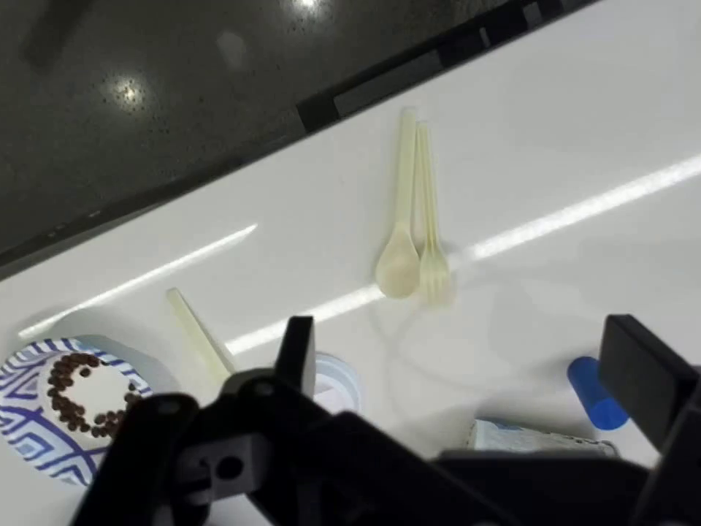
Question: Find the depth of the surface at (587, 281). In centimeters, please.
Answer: Looks like 42.6 cm.

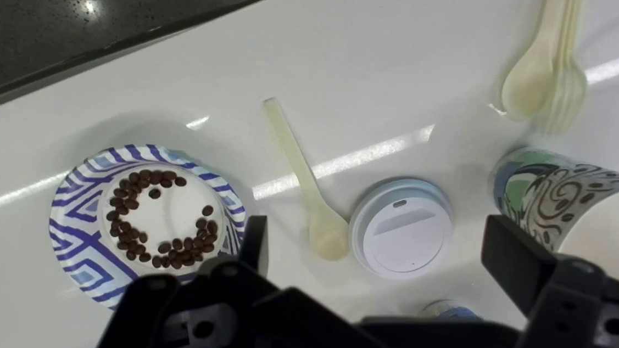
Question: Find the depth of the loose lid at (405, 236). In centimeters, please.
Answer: Looks like 33.1 cm.

